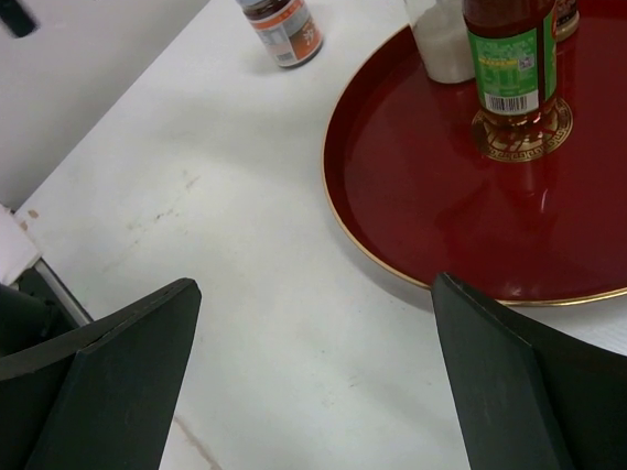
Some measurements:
Please tell me the depth of the spot at (282, 64) as seen from the camera. Measure in meters. Digits only.
0.482

How far would I have to move to get from the spot at (282, 64) to the spot at (240, 195) in a straight line? Measure in meters. Digits only.
0.170

Who's farther from the camera here, the spot at (183, 364) or the spot at (127, 166)?
spot at (127, 166)

Please report the distance between the lens and the spot at (265, 264). Measure in meters. Digits only.
0.359

